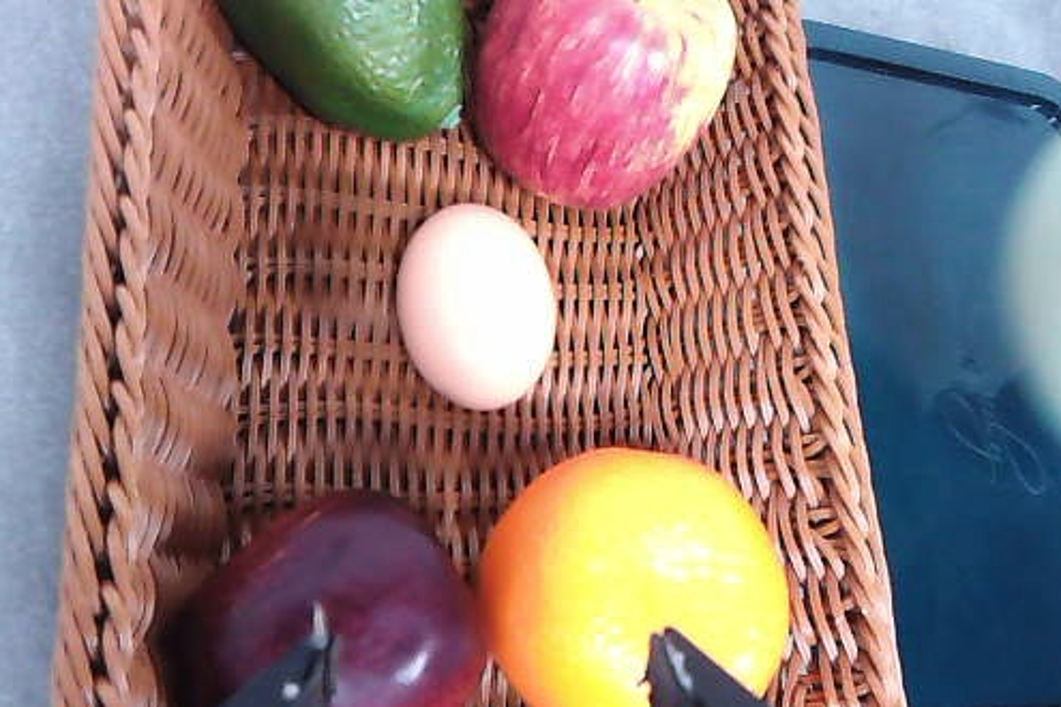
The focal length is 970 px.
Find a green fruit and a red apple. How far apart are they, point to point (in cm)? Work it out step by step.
Green fruit: pixel (339, 1), depth: about 25.2 cm
Red apple: pixel (611, 33), depth: about 25.2 cm
Offset in the image plane: about 7.1 cm
Depth offset = 25.2 - 25.2 = 0.0 cm
Straight-line distance = sqrt(offset in the image plane^2 + depth offset^2) = sqrt(7.1^2 + 0.0^2) = 7.1 cm
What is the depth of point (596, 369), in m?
0.31
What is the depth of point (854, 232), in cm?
36.7
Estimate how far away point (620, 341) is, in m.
0.31
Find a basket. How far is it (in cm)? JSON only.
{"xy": [249, 386], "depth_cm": 27.1}
